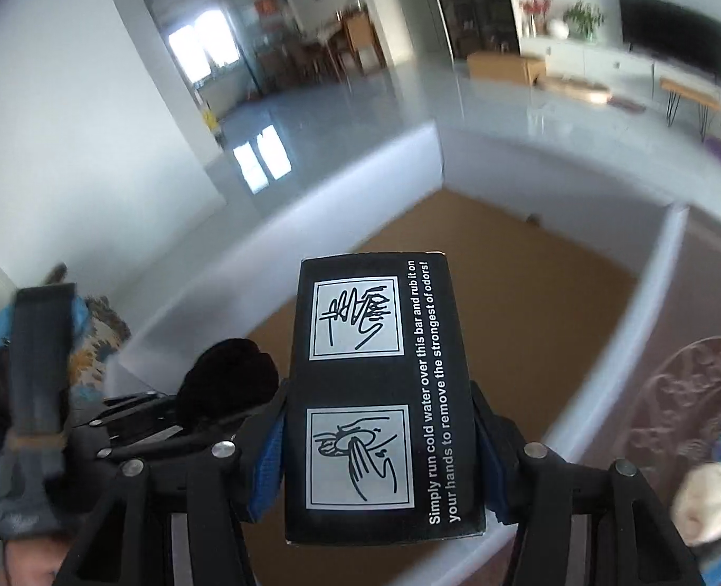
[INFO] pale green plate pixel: Pale green plate not visible.
[INFO] distance from camera to the black box at (372, 321): 11.1 cm.
